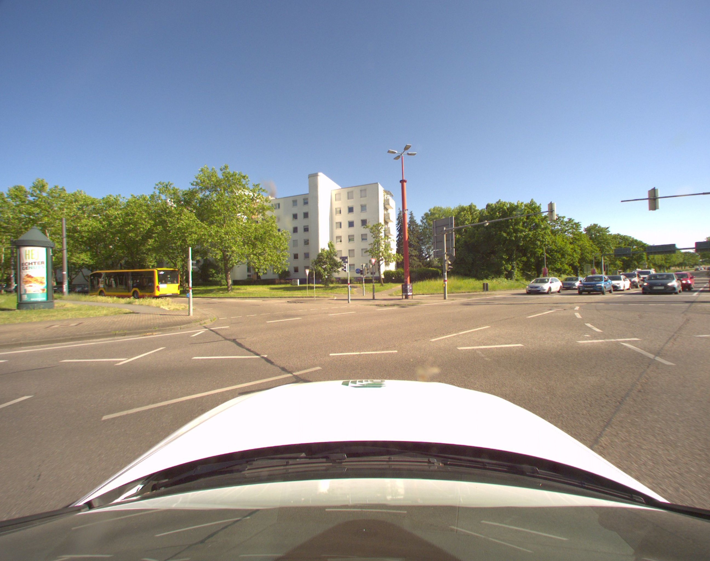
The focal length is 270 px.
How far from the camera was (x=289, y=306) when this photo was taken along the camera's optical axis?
18.2 m

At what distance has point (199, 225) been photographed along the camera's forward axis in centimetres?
3261

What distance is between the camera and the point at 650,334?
654 centimetres

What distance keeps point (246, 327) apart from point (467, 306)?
459 inches

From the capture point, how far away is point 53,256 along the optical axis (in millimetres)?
17675

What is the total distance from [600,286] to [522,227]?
17947 millimetres

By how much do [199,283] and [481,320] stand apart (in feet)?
207

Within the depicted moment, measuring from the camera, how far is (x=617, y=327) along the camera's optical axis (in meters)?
7.53

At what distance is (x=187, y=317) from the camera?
1325 cm

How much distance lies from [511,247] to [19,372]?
43.0m

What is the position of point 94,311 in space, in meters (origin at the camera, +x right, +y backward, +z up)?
(-16.42, -16.43, -1.97)

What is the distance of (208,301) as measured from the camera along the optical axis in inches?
994

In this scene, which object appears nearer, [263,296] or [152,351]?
[152,351]

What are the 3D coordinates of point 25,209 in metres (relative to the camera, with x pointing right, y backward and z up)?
(-42.32, -33.59, 8.72)

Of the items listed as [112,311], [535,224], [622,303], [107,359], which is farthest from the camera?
[535,224]

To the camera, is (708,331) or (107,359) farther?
(708,331)

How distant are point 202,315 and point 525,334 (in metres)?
14.3

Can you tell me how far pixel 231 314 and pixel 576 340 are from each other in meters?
14.5

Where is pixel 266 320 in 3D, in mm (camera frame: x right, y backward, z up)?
(-4092, -11605, -1805)

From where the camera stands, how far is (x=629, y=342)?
5.82m

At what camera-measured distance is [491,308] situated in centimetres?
1375

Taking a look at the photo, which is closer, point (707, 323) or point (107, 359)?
point (107, 359)

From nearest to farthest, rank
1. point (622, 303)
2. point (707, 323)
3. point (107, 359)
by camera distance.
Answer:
point (107, 359) → point (707, 323) → point (622, 303)
